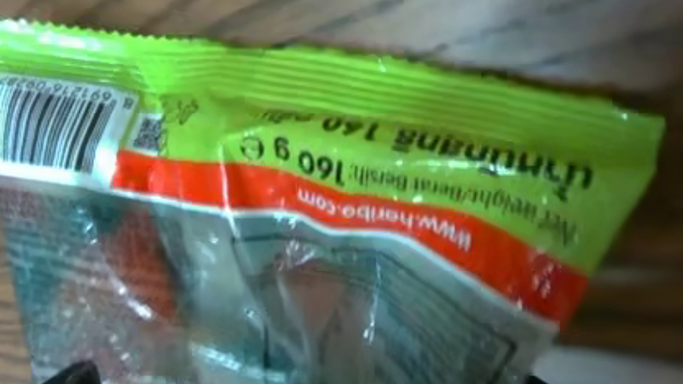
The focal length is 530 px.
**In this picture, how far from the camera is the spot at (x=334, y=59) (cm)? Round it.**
11 cm

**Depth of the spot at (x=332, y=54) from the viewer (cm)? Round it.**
11 cm

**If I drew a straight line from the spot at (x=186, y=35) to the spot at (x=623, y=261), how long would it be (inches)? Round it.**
4 in

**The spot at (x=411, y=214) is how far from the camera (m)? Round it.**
0.08 m

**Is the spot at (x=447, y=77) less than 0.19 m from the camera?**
yes

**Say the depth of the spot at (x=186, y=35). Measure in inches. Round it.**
5 in

